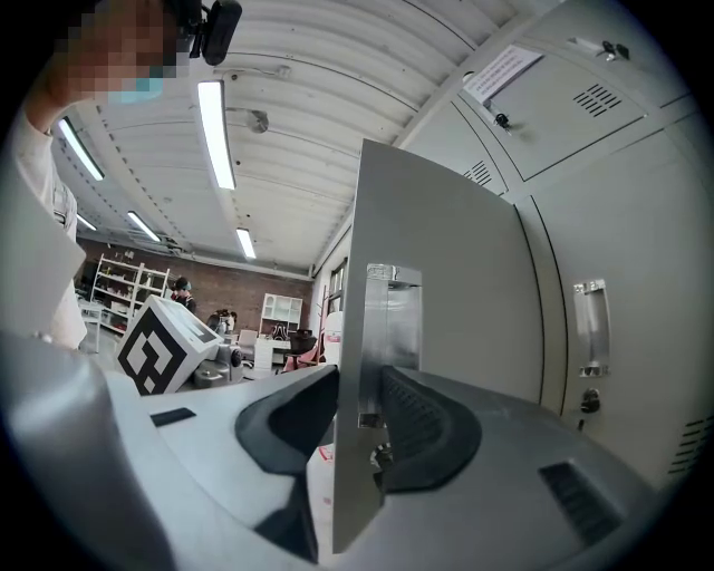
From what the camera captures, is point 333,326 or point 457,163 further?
point 333,326

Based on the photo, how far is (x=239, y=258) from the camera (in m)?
3.961

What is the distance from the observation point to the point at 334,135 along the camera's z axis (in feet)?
4.297

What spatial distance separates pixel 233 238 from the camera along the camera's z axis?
3.141 metres

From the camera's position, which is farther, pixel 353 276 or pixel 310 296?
pixel 310 296

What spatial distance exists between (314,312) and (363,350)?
4.225m

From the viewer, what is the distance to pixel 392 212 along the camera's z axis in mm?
131

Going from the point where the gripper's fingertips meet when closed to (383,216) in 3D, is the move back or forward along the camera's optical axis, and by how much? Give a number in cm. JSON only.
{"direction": "forward", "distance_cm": 2.3}

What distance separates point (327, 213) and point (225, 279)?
3.576 meters

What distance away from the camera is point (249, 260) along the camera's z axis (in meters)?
4.052

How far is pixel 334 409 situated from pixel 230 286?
5164mm

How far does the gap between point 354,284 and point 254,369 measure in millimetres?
4537

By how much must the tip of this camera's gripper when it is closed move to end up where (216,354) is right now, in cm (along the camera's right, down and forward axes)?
(-12.4, 1.2, 1.6)

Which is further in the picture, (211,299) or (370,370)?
(211,299)

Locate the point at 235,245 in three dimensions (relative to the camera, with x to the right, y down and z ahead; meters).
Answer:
(-2.966, -0.930, 3.503)

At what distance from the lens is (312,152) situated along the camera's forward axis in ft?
4.877

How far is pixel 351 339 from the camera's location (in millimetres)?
111

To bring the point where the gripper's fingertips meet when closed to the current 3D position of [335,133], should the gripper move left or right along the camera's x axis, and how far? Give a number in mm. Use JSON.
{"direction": "left", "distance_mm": 216}

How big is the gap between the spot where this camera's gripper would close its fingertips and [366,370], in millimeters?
14

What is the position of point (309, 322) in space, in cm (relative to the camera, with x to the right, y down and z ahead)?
(-131.2, 103.9, 436.1)

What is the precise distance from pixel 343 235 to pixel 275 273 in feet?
8.388

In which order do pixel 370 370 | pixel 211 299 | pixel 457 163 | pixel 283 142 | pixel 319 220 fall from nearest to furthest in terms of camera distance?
pixel 370 370
pixel 457 163
pixel 283 142
pixel 319 220
pixel 211 299

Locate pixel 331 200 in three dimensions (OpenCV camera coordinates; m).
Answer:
(-0.377, -1.195, 2.228)

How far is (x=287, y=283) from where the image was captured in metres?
4.446

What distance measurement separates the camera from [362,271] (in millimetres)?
121

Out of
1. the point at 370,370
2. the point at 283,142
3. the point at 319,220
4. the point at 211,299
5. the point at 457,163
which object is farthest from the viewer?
the point at 211,299

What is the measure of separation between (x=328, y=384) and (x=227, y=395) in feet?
0.189
